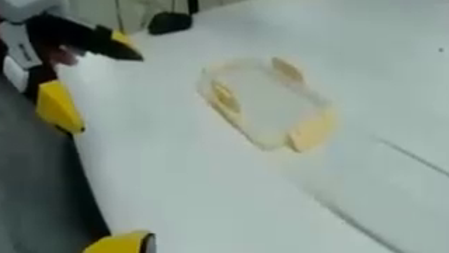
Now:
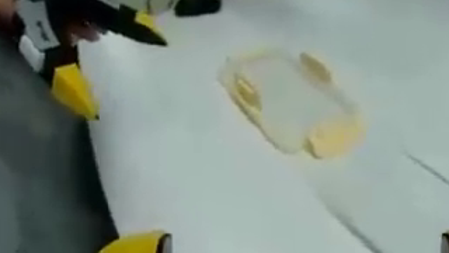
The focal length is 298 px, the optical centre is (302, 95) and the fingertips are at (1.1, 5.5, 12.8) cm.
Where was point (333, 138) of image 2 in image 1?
[310, 133]
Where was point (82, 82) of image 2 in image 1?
[65, 97]
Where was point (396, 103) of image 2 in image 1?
[368, 96]
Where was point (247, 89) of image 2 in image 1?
[225, 94]
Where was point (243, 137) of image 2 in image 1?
[223, 139]
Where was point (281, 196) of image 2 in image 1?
[265, 188]
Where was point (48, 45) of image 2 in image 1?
[31, 64]
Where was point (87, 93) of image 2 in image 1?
[71, 107]
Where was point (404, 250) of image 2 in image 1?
[390, 227]
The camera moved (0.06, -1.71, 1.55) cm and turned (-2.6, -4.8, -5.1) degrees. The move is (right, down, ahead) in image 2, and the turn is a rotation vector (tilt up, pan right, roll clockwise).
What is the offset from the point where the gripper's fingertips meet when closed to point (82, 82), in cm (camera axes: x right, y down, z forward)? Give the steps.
In image 1: (65, 97)
Lens distortion: too large to triangulate
Estimated depth ≈ 18.4 cm
Right of the camera ≈ -17.0 cm
Down from the camera ≈ -1.0 cm
Offset = (right, down, depth) − fingertips = (-17.0, -1.0, 18.4) − (1.1, 5.5, 12.8) = (-18.1, -6.5, 5.6) cm
Is that point where the fingertips would close? no
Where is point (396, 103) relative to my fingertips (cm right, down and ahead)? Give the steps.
In image 1: (368, 96)
Lens distortion: small
Without the rotation = (368, 96) rotated by (2.6, 4.8, 5.1) degrees = (395, 89)
Disparity in y = 89 − 103 = -14 px
Pixels from centre = 89 − 95 = -6 px
Depth = (focal length × move down − pixels from centre × move ahead) ÷ disparity = (298 × (-1.71) − (-6) × 1.55) ÷ (-14) = (-509.58 − (-9.3)) ÷ (-14) = -500.28 ÷ (-14) = 35.7 cm
Right of the camera ≈ 11.7 cm
Down from the camera ≈ 1.0 cm
Offset = (right, down, depth) − fingertips = (11.7, 1.0, 35.7) − (1.1, 5.5, 12.8) = (10.6, -4.5, 22.9) cm
Is that point where the fingertips would close? no
